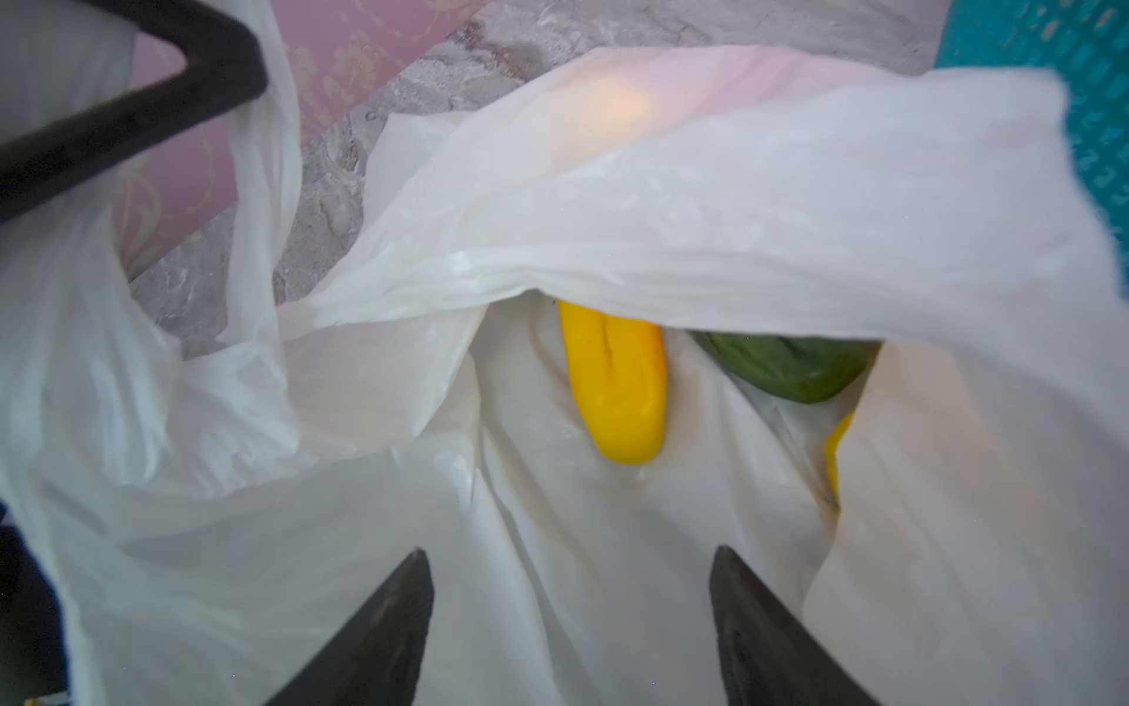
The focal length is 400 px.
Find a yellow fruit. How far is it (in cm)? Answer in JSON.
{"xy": [613, 349], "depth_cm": 18.4}
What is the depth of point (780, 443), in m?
0.19
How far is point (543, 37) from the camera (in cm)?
39.0
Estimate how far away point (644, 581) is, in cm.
17.8
